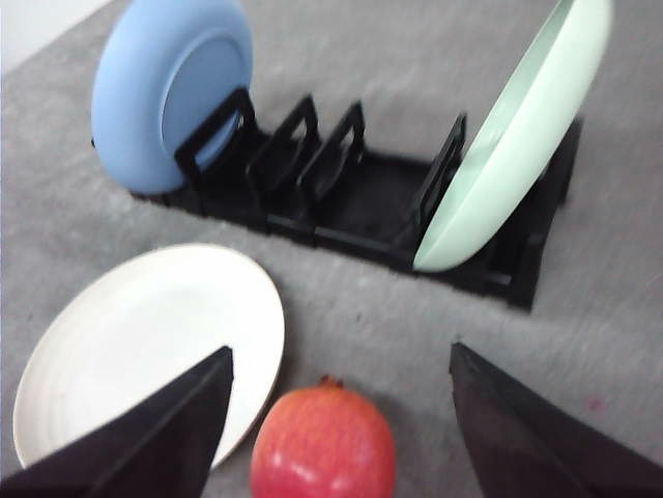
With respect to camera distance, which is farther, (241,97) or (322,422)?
(241,97)

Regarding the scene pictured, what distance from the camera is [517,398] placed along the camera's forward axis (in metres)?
0.094

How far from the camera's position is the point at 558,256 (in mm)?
348

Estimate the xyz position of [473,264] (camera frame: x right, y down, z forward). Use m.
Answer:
(0.092, 0.011, 0.323)

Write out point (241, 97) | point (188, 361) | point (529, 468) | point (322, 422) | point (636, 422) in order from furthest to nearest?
point (241, 97)
point (188, 361)
point (636, 422)
point (322, 422)
point (529, 468)

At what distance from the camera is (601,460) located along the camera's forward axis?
0.073 meters

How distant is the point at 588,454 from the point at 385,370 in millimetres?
251

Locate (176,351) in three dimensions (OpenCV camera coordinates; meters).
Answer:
(-0.126, 0.080, 0.362)

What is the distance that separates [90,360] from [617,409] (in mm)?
373

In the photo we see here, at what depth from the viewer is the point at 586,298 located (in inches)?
12.73

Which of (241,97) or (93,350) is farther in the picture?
(241,97)

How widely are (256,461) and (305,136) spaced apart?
0.959 ft

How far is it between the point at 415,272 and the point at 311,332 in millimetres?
91

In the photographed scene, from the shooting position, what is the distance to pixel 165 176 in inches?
16.24

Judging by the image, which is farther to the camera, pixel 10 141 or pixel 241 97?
pixel 10 141

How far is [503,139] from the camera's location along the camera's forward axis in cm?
20.9

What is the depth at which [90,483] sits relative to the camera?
67 millimetres

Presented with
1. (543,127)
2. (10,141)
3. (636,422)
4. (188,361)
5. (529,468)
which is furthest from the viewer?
(10,141)

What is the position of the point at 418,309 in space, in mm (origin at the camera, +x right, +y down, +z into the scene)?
(57, 45, 344)

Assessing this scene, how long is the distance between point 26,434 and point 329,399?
231 millimetres

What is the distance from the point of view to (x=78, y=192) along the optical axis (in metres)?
0.521

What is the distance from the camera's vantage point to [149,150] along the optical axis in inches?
14.87

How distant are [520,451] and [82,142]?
0.634 metres
